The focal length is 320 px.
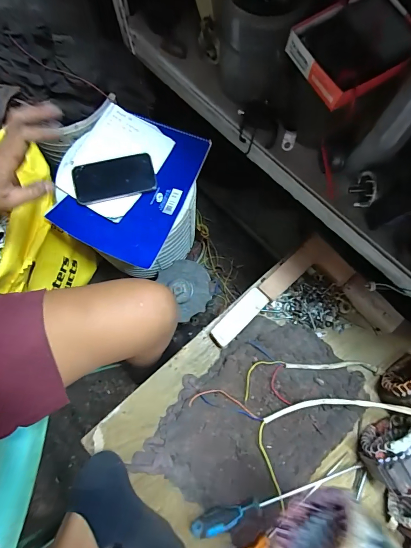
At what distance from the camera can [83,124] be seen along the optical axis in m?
0.653

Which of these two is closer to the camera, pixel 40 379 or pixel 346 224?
pixel 40 379

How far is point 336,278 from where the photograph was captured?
614mm

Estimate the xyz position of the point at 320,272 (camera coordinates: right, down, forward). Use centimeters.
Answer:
(22.2, -0.3, 62.1)

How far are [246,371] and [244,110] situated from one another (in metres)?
0.482

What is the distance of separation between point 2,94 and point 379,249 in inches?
30.02

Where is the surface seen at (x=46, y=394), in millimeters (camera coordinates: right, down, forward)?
(-221, 167, 446)

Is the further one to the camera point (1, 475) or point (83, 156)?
point (83, 156)

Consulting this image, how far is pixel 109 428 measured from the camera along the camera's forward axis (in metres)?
0.584

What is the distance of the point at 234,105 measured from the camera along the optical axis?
60.3 cm

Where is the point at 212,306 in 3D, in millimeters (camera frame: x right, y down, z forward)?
(20, 96, 958)

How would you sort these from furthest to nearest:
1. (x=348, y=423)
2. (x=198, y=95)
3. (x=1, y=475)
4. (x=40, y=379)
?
(x=198, y=95) → (x=348, y=423) → (x=1, y=475) → (x=40, y=379)

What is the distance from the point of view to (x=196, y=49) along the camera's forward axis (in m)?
0.616

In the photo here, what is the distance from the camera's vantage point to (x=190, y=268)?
2.773ft

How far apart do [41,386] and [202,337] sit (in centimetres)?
28.5

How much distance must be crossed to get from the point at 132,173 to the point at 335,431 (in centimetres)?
60.4

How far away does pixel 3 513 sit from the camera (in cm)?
48.9

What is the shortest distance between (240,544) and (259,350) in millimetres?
321

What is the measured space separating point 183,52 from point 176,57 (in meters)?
0.015

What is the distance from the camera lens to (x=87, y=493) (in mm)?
475

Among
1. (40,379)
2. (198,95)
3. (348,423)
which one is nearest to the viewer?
(40,379)

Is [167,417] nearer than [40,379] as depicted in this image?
No

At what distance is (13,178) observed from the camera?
0.387 meters
